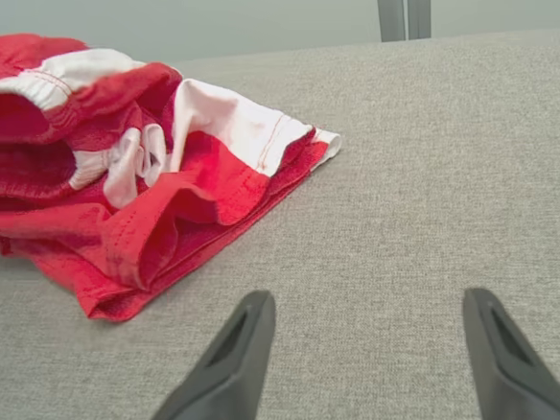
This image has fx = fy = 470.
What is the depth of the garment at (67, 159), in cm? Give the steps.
Physical size ≈ 11.7 cm
Edges: (27, 257), (114, 51)
Size in pixels = √((114 − 27)² + (257 − 51)²) = 224 px
Distance = focal length × physical size / size in pixels = 470 × 11.7 / 224 = 24.5 cm
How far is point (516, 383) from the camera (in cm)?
8.1
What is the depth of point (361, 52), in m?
0.41
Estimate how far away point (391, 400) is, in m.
0.18
